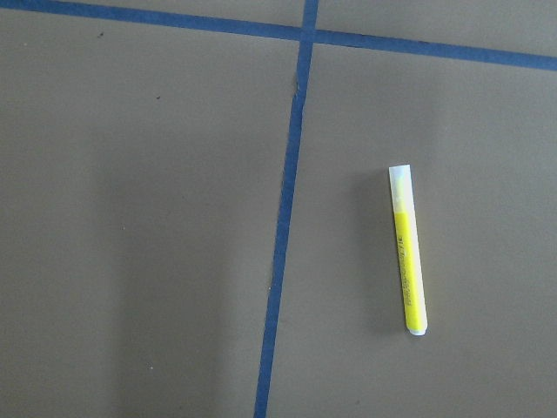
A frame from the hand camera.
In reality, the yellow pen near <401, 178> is 1.6 cm wide.
